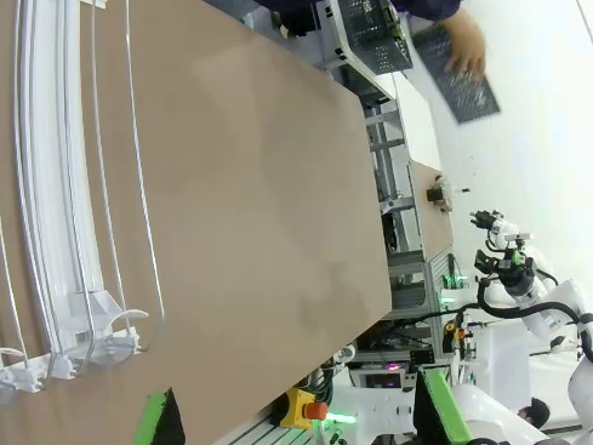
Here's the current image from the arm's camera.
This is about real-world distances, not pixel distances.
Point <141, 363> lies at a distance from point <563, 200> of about 4560mm.
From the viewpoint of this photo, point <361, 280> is 987mm away.
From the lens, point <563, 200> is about 3918mm away.
